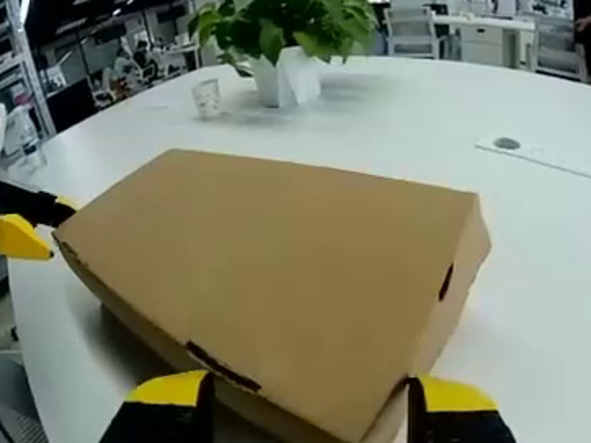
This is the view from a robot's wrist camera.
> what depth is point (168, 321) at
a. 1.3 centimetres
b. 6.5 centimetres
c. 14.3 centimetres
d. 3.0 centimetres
c. 14.3 centimetres
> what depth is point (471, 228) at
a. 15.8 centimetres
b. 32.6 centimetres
a. 15.8 centimetres
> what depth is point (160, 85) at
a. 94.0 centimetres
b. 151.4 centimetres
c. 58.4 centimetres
b. 151.4 centimetres
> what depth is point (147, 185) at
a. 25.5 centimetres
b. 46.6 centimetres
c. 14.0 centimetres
a. 25.5 centimetres
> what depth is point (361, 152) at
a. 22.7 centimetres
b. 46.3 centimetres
b. 46.3 centimetres
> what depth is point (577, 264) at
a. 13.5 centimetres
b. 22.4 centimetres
b. 22.4 centimetres
